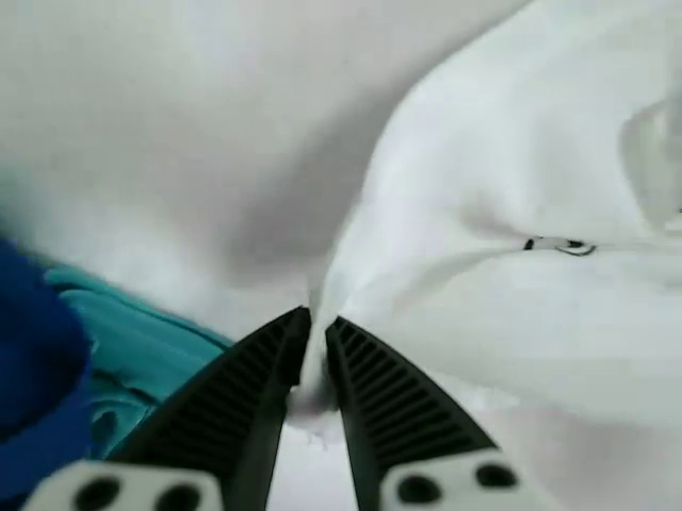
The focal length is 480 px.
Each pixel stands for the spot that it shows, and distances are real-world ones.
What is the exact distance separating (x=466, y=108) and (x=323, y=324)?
68 mm

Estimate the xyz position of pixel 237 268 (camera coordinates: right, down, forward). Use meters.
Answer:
(-0.034, 0.004, 0.158)

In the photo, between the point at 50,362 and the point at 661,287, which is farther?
the point at 661,287

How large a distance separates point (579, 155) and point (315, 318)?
0.269ft

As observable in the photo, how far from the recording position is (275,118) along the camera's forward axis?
0.441ft

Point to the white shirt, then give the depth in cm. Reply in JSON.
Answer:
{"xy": [512, 213], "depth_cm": 13.3}

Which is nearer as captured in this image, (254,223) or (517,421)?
(254,223)

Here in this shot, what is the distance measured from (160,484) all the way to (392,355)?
5.6 cm

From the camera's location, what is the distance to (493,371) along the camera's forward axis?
15.7 centimetres

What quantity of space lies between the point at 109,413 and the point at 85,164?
0.087 meters

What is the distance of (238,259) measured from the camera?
0.513 feet

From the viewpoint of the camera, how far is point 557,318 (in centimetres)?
15.2

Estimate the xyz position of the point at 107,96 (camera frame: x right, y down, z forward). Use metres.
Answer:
(-0.063, -0.043, 0.130)

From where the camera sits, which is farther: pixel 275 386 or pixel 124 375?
pixel 124 375

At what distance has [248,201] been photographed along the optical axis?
14.6cm

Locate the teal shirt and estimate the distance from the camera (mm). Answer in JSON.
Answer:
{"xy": [128, 351], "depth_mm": 165}

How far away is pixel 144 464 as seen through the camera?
8.0cm

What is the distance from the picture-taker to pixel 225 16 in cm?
12.2

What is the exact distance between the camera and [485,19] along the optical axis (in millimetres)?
122
